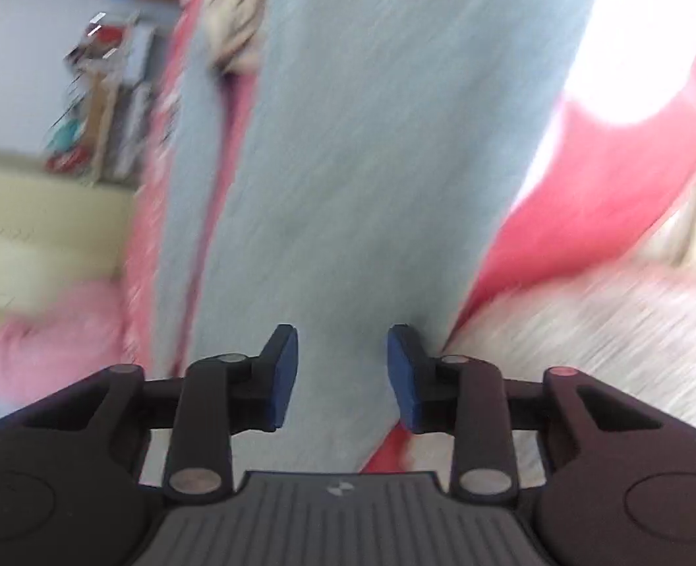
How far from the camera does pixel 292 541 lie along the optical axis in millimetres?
52

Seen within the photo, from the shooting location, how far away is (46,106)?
220.3 cm

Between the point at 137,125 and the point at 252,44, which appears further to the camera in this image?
the point at 137,125

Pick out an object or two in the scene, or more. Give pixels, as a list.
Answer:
- grey pant leg (398,114)

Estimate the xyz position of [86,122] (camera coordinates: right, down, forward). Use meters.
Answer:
(-1.328, -0.787, 2.127)

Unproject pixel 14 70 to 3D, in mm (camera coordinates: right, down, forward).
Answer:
(-1876, -1141, 2083)

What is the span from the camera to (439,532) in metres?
0.053

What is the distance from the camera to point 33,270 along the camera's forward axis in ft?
6.748

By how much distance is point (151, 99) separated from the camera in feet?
7.104

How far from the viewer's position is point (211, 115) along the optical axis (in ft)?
1.456

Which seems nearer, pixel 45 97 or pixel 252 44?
pixel 252 44

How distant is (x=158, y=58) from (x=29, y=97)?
811 millimetres

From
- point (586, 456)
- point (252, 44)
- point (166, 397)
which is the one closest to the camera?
point (586, 456)

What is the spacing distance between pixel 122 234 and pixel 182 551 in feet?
8.221

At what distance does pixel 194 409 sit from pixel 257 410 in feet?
0.057

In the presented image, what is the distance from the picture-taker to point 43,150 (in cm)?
225.5

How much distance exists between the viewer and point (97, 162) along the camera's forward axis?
83.45 inches

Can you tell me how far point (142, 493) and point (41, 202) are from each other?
263.6 cm
